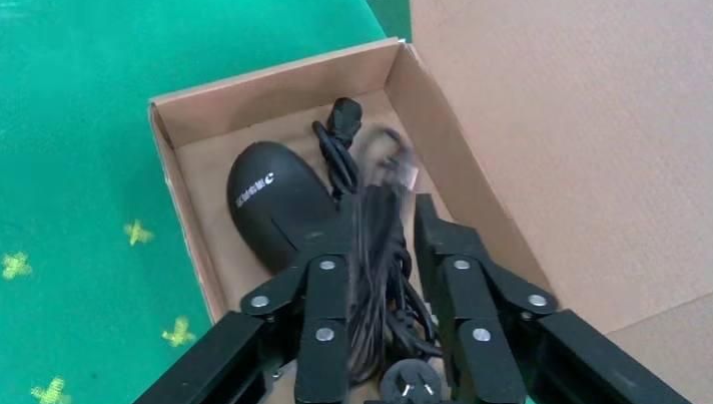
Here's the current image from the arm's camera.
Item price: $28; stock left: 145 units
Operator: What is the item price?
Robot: $28
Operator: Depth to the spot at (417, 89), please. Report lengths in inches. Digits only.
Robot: 12.7
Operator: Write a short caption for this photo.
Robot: A robot gripper reaches into an open cardboard box holding a computer mouse and bundled cables.
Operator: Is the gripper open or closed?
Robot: It is open.
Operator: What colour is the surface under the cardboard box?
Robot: The surface under the box is green.
